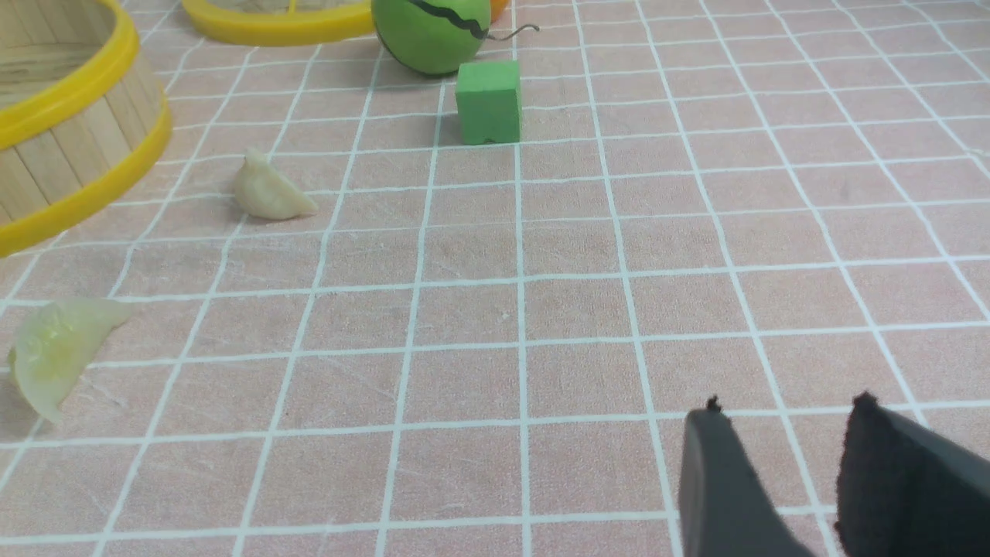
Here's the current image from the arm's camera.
**Toward which side of the image, left or right, must the dumpling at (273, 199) move to be horizontally centred?**
Right

**Is the green cube at (489, 101) thinner than 6.2 cm in width?**
Yes

**Hey, in this wrist-cam shot, is the green cube at (489, 101) down or up from the dumpling?**
Up

**Across the image, toward the dumpling, which way does the green cube at (489, 101) need to go? Left or right?**
Left

